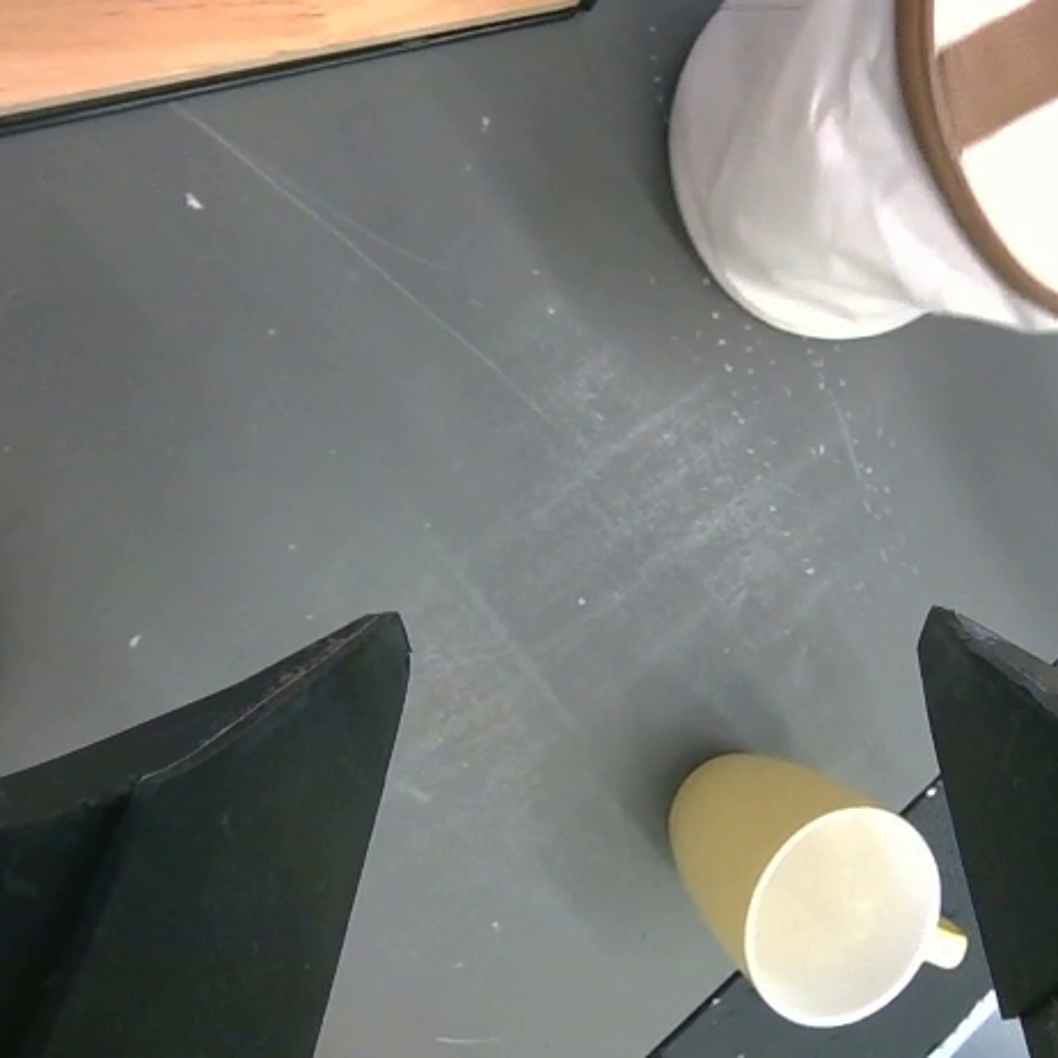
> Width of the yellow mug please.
3in, roughly.
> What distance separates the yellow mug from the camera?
About 15in from the camera.
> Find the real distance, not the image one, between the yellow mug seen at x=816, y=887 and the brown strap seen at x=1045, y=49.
My estimate is 12in.
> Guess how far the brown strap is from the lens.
It's roughly 9in from the lens.
